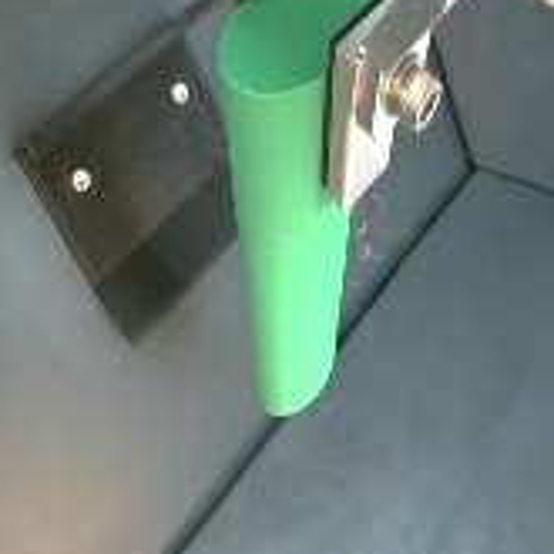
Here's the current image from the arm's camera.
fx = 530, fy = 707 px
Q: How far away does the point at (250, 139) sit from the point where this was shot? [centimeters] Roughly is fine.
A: ~13 cm
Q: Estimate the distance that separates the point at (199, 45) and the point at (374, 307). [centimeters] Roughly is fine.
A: ~21 cm
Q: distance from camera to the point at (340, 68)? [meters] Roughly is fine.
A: ~0.11 m
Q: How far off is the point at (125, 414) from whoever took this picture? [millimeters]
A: ~350 mm
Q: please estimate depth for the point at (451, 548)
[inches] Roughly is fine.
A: ~15 in
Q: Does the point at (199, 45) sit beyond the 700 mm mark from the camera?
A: No
